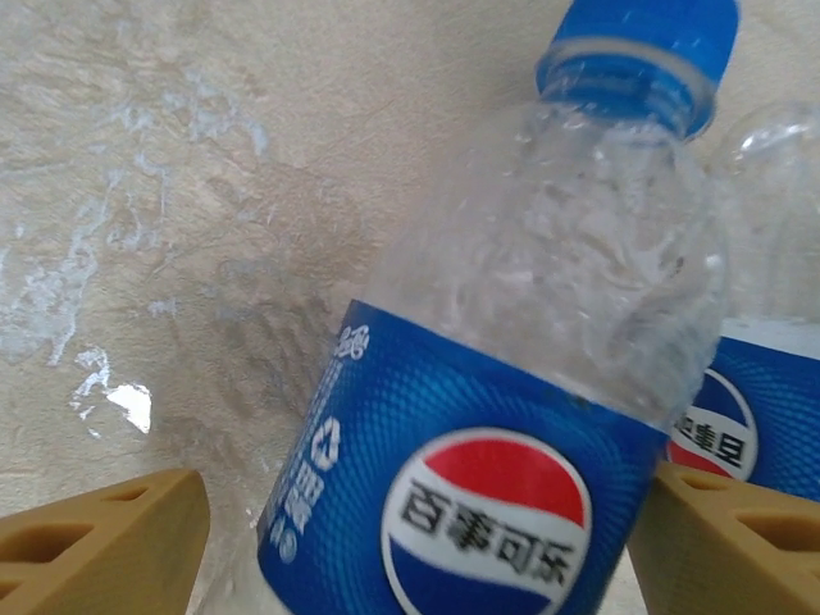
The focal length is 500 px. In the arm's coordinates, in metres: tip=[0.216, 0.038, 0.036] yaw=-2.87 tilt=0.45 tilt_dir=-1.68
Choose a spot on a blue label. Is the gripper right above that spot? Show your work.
Blue label: at (449, 486)
Where the gripper would land: (409, 486)
Error right in the picture ≈ 0.000 m
Error up in the picture ≈ 0.011 m
Picture right, in the arm's axes = (cos(yaw), sin(yaw)) = (cos(-2.87), sin(-2.87)) = (-0.963, -0.268)
Picture up, in the arm's axes = (-sin(yaw), cos(yaw)) = (0.268, -0.963)
Move = error right × picture right + error up × picture up = 0.000 × (-0.963, -0.268) + 0.011 × (0.268, -0.963) = (0.003, -0.011) m
Goal = tip + move = (0.216, 0.038) + (0.003, -0.011) = (0.219, 0.027) m
Distance to move = √(0.003² + (-0.011)²) = 0.011 m
Lined up (within 0.02 m)? 0.011 < 0.02, so yes
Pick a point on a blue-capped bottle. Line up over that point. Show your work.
Blue-capped bottle: at (525, 349)
Where the gripper would land: (409, 486)
Error right in the picture ≈ 0.010 m
Error up in the picture ≈ 0.029 m
Picture right, in the arm's axes = (cos(yaw), sin(yaw)) = (cos(-2.87), sin(-2.87)) = (-0.963, -0.268)
Picture up, in the arm's axes = (-sin(yaw), cos(yaw)) = (0.268, -0.963)
Move = error right × picture right + error up × picture up = 0.010 × (-0.963, -0.268) + 0.029 × (0.268, -0.963) = (-0.002, -0.031) m
Goal = tip + move = (0.216, 0.038) + (-0.002, -0.031) = (0.214, 0.007) m
Distance to move = √((-0.002)² + (-0.031)²) = 0.031 m
Lined up before moving (within 0.02 m)? 0.031 ≥ 0.02, so no
